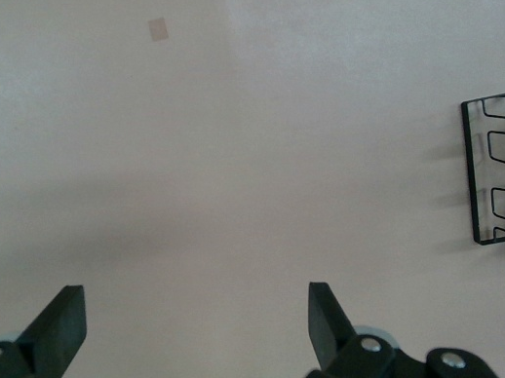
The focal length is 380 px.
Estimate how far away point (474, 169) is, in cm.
57.4
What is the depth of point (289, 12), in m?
0.538
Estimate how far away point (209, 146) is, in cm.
56.1
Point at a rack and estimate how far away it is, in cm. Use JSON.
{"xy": [495, 120], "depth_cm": 56.5}
